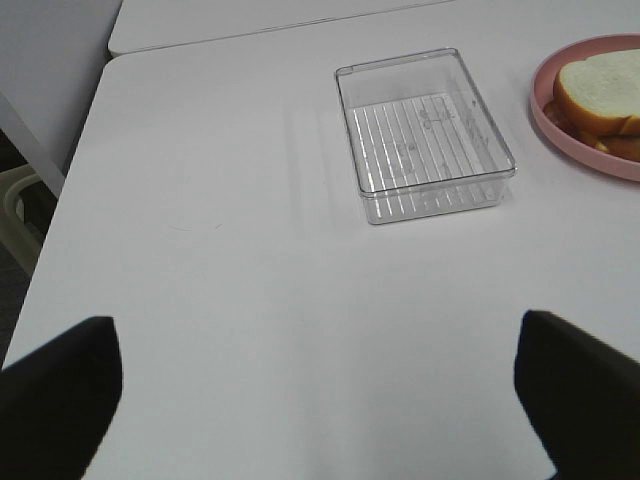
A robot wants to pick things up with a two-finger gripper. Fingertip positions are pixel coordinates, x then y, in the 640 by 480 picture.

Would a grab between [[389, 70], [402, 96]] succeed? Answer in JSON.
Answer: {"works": true}

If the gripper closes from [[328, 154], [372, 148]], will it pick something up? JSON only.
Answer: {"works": true}

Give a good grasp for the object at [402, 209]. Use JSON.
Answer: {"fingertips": [[338, 155], [363, 151]]}

